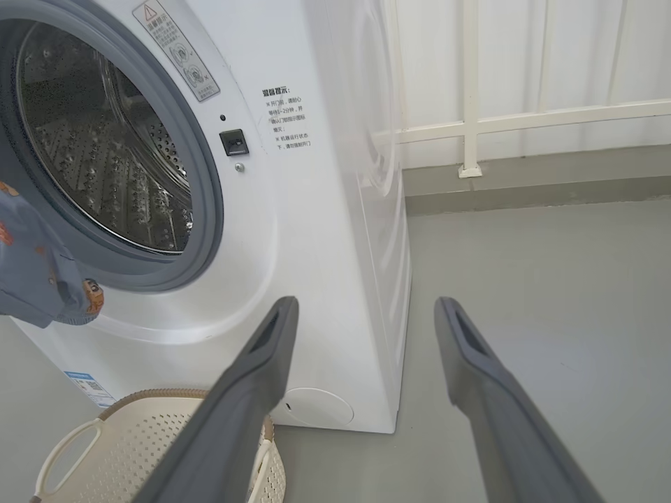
Depth-wise, how much farther is the basket located at (138, 432) than the point at (7, 80)? A rough figure will do. Spell it out. Answer: Fourteen centimetres
Camera distance of the white railing located at (536, 116)? A rough figure will do. Spell it out. Answer: Ninety-one centimetres
whats closer to the camera the point at (397, 295) or the point at (625, 84) Answer: The point at (397, 295)
depth from camera for the point at (408, 470)
A rough figure will do. Spell it out. Answer: Forty-six centimetres
